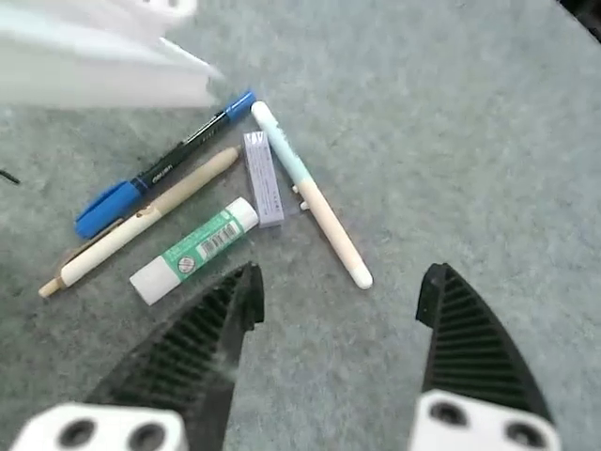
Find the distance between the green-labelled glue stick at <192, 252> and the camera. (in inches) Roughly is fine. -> 10 in
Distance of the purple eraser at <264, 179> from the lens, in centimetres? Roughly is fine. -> 27 cm
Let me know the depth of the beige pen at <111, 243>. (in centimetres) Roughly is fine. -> 25 cm
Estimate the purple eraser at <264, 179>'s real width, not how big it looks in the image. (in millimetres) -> 16 mm
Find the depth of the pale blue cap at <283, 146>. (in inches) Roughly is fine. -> 11 in
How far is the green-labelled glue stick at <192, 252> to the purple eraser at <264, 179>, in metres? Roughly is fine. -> 0.06 m
